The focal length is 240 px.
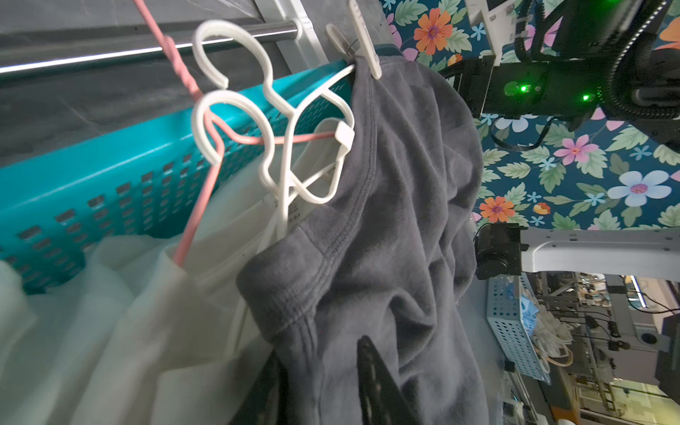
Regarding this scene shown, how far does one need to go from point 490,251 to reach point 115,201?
1.631 feet

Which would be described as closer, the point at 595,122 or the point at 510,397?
the point at 595,122

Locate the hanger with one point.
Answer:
(283, 106)

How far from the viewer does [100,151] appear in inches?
3.55

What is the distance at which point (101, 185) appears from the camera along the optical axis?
0.309 feet

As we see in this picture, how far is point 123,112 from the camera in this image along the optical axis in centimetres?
17.9

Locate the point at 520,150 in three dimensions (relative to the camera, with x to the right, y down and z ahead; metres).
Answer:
(0.467, -0.145, 0.576)

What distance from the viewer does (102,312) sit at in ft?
0.31

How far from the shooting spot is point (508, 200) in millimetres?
700

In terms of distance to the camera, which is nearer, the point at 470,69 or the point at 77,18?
the point at 77,18

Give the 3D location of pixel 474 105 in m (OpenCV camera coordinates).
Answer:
(0.184, -0.129, 0.299)

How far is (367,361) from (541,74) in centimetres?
35.5

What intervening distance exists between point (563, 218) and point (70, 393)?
921 mm

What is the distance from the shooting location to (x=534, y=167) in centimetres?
62.7

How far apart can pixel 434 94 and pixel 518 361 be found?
0.86 m

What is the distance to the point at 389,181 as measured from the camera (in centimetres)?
16.9

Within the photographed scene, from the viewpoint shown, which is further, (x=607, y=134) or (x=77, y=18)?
(x=607, y=134)

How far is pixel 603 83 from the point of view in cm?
25.1
